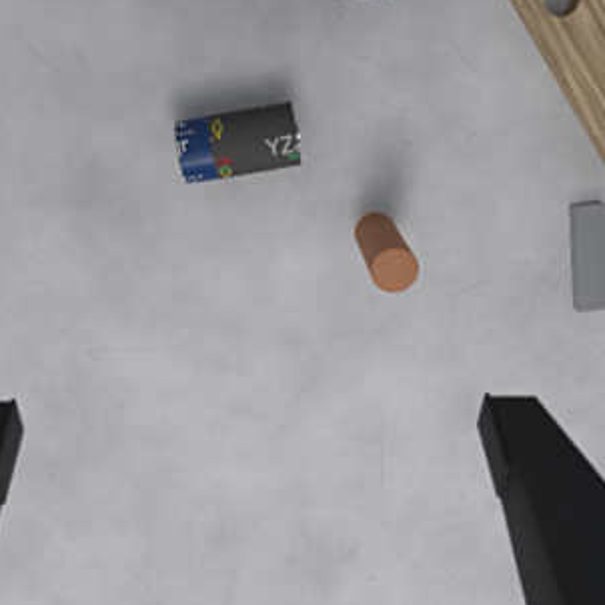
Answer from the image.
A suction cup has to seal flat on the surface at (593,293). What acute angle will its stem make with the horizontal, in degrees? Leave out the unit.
90
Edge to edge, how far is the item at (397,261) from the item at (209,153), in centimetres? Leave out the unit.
4.8
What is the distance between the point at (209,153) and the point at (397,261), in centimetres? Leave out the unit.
10.8
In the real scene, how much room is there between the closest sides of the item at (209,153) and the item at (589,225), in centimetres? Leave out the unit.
15.1
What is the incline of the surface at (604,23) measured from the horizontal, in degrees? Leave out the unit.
0
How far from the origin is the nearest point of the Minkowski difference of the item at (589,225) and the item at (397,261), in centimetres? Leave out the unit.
9.7
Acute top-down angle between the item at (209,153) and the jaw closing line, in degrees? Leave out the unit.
10
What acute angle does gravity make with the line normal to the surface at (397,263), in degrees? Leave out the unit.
0
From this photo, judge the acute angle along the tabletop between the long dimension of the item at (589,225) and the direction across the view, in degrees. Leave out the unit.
82
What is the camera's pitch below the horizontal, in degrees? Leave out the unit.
70
